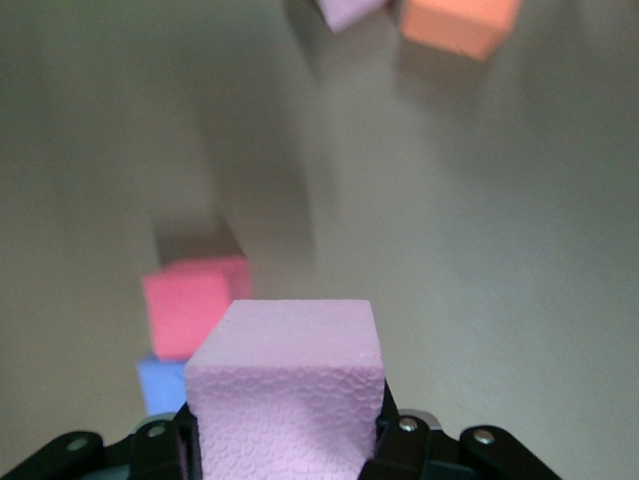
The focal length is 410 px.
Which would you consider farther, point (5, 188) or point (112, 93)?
point (5, 188)

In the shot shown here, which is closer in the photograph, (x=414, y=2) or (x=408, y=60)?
(x=414, y=2)

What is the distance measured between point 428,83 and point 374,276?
0.154 metres

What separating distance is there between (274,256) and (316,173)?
75mm

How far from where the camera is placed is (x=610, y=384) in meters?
0.314

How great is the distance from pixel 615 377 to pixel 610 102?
0.210 metres

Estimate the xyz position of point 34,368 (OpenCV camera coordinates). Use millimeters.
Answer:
(-262, 118, 370)

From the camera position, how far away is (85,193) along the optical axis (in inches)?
13.60

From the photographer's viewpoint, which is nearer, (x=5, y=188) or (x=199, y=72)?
(x=199, y=72)

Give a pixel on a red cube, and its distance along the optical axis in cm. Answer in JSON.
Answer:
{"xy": [194, 305], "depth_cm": 28.1}

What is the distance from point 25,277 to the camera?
1.189 feet

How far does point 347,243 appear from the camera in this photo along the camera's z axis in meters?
0.325

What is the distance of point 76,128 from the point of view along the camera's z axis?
339 millimetres

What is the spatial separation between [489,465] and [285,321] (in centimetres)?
8.2

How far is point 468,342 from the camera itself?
324 millimetres

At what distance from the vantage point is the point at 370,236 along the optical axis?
0.322m

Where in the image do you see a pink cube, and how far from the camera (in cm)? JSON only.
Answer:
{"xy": [288, 389], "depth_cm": 11.5}

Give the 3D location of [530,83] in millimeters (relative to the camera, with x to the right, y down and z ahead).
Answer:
(156, -116, 295)

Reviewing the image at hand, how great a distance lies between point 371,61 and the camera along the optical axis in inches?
12.03
